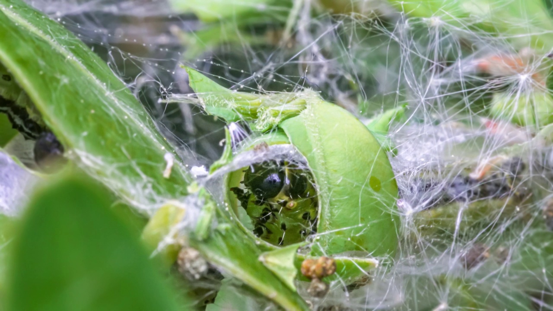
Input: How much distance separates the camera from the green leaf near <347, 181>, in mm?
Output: 37
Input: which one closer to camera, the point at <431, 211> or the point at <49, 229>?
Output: point at <49, 229>
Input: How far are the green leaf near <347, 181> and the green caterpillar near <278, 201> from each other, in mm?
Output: 5
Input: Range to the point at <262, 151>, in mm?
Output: 37
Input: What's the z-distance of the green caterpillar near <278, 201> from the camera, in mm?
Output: 39
